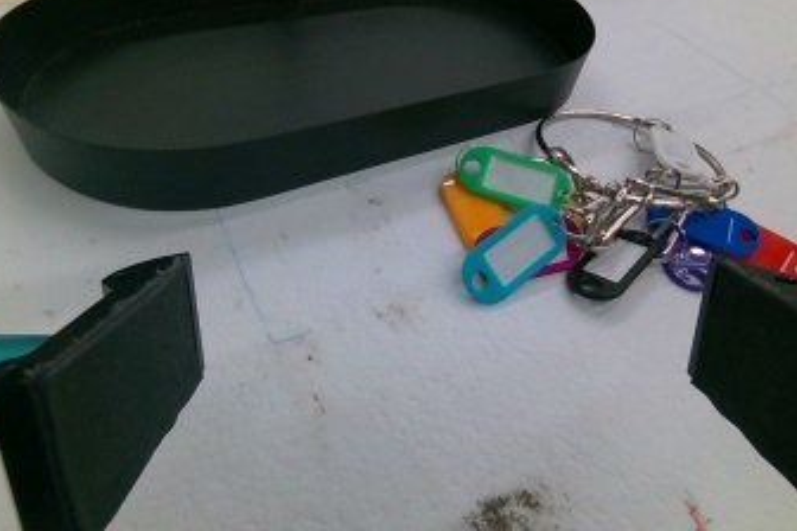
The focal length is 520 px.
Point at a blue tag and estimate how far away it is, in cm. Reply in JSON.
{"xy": [525, 245], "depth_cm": 19.2}
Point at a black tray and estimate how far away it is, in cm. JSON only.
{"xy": [207, 86], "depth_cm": 25.1}
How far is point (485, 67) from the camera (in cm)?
29.6
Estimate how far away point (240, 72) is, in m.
0.263
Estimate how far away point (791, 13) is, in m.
0.417
